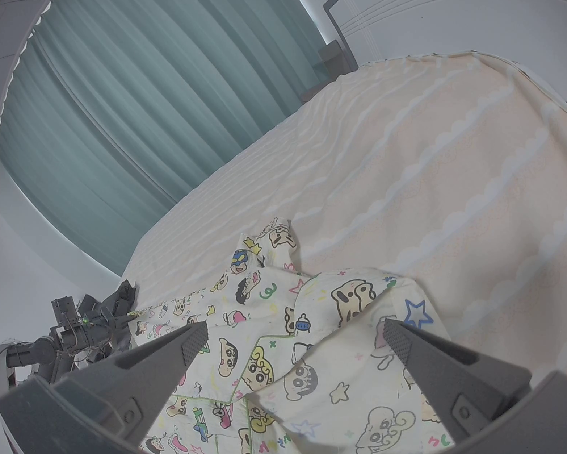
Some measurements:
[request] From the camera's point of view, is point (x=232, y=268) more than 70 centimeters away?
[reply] No
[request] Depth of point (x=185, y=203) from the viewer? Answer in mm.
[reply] 1039 millimeters
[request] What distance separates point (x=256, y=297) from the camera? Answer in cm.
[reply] 22.9 centimeters
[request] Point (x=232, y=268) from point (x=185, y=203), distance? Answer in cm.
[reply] 90.6 centimeters
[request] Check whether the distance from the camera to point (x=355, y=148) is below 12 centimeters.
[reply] No
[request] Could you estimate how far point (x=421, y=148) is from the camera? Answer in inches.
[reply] 7.0 inches
